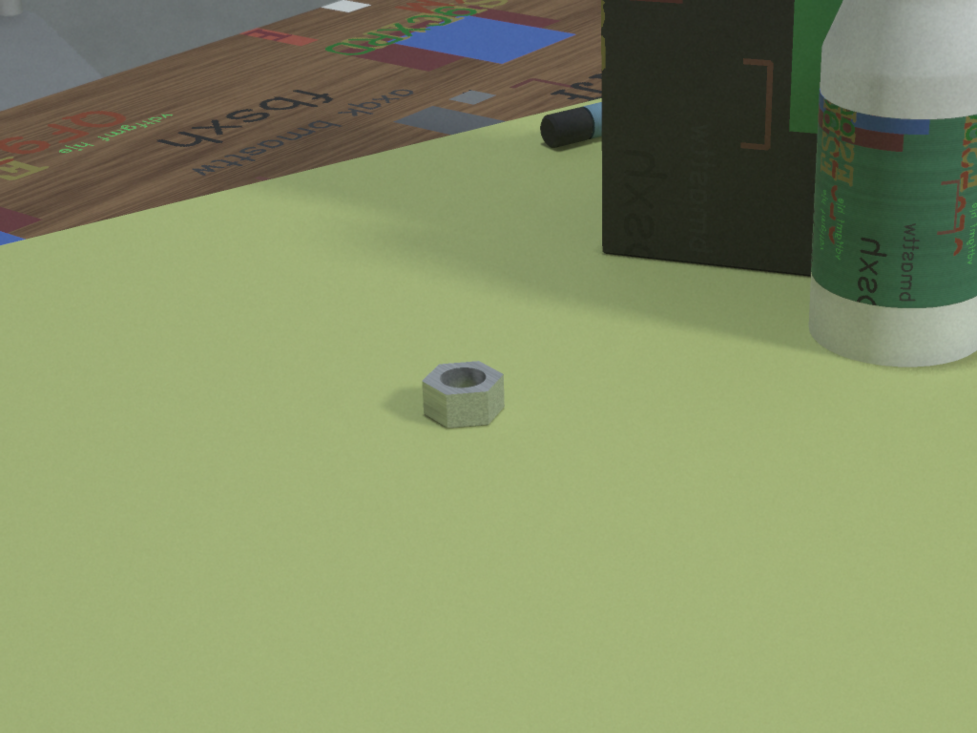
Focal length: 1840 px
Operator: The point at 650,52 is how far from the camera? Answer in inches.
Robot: 18.6 inches.
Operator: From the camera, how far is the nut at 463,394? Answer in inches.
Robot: 16.1 inches.
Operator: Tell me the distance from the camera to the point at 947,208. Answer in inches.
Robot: 16.4 inches.
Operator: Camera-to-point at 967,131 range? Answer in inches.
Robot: 16.1 inches.
